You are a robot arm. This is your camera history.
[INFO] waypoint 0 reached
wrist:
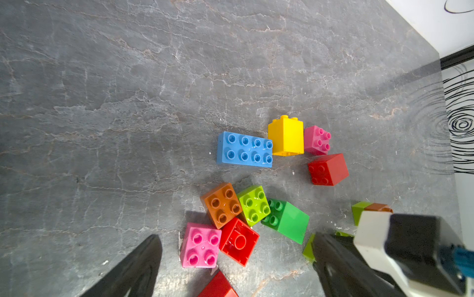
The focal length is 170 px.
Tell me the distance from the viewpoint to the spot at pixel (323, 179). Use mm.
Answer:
approximately 228 millimetres
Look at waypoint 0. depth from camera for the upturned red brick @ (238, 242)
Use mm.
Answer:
approximately 170 millimetres
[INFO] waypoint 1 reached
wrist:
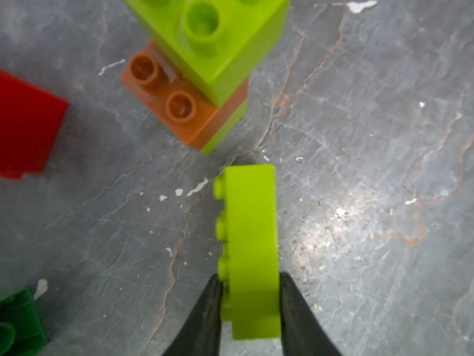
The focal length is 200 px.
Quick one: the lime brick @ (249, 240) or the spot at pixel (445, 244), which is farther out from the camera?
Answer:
the spot at pixel (445, 244)
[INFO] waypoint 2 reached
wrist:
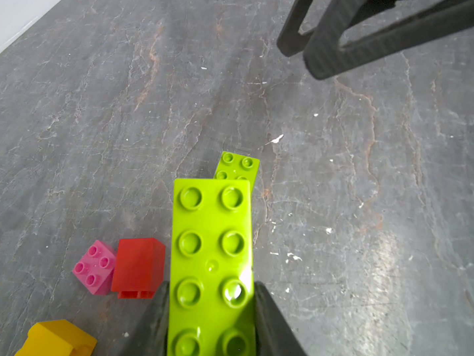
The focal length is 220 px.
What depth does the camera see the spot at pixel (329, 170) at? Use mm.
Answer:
approximately 242 millimetres
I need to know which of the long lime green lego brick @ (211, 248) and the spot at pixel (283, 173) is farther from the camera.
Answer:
the spot at pixel (283, 173)
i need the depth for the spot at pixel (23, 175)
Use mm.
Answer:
approximately 248 millimetres
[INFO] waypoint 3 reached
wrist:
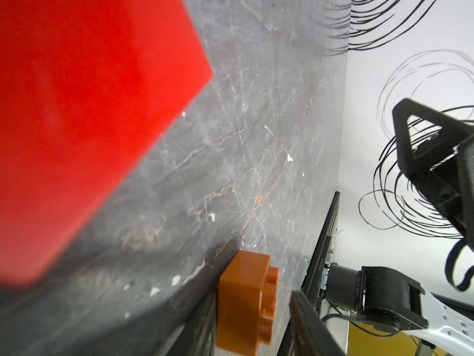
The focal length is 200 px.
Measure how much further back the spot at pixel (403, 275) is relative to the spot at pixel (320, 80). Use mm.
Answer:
approximately 57 millimetres
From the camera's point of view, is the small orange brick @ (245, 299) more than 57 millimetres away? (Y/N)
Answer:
Y
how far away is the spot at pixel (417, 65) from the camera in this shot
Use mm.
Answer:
approximately 431 millimetres
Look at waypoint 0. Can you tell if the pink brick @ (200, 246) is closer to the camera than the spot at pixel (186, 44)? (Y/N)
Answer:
Y
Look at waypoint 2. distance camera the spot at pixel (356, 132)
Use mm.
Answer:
approximately 260 millimetres
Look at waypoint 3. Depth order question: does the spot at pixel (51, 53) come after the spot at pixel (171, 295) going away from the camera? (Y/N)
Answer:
N
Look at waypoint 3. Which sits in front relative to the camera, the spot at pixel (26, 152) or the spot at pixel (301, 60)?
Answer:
the spot at pixel (26, 152)
